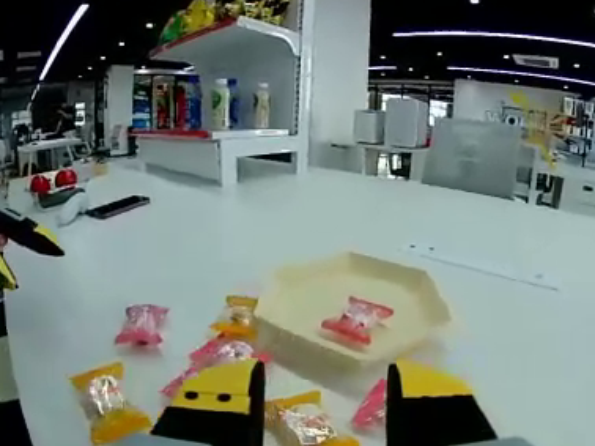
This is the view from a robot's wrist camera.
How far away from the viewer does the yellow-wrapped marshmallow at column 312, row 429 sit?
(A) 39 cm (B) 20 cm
(B)
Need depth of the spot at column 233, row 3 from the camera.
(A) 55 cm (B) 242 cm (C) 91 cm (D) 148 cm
(C)
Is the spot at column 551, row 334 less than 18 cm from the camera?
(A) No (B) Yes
(A)
